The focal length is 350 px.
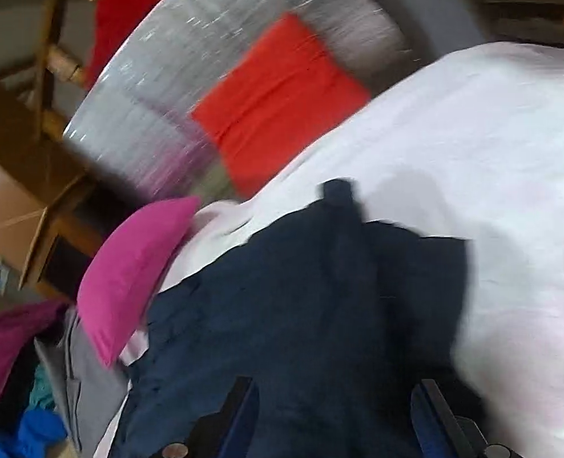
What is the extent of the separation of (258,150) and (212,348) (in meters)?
0.593

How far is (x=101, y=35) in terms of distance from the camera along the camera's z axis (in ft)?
2.772

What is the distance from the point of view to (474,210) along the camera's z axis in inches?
10.65

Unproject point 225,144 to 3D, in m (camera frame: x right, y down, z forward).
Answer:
(-0.150, -0.225, 0.904)

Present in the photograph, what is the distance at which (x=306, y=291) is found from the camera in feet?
0.882

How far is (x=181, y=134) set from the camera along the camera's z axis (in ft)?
3.390

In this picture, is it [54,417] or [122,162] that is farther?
[122,162]

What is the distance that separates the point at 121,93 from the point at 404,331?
1.055m

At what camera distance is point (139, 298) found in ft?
2.223

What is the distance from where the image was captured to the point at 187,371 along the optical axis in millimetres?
319

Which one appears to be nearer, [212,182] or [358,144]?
[358,144]

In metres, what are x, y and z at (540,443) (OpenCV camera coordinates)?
(0.130, 0.105, 0.117)

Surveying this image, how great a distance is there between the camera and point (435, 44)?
0.841m

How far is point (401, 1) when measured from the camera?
0.780m

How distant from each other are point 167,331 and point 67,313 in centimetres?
71.5

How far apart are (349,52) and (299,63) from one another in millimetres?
186

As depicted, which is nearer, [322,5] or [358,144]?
[358,144]

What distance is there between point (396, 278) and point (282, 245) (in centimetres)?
12.8

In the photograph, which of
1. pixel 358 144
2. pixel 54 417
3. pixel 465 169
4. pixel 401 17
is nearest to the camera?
pixel 465 169

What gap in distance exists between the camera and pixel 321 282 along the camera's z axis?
264 millimetres

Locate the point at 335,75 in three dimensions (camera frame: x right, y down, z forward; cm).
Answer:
(11.1, -36.1, 75.6)

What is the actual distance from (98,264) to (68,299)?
1.957 feet

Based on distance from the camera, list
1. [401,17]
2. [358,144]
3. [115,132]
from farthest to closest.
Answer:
[115,132] → [401,17] → [358,144]
